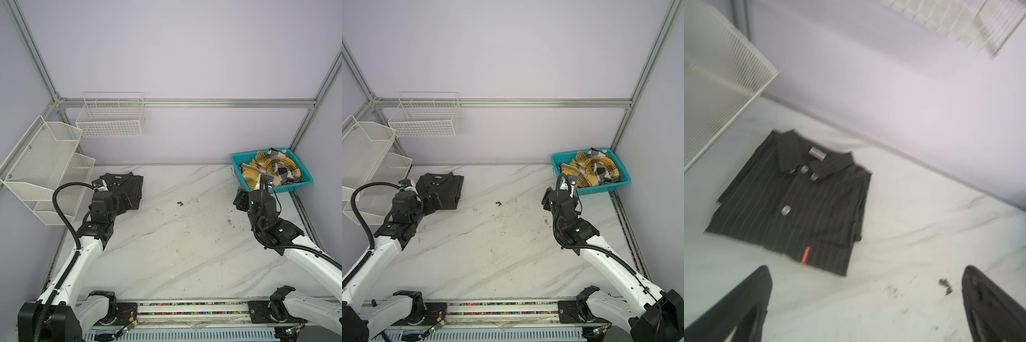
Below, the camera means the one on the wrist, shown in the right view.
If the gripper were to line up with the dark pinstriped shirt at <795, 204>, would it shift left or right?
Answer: Left
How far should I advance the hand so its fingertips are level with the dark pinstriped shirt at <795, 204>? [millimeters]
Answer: 204 millimeters
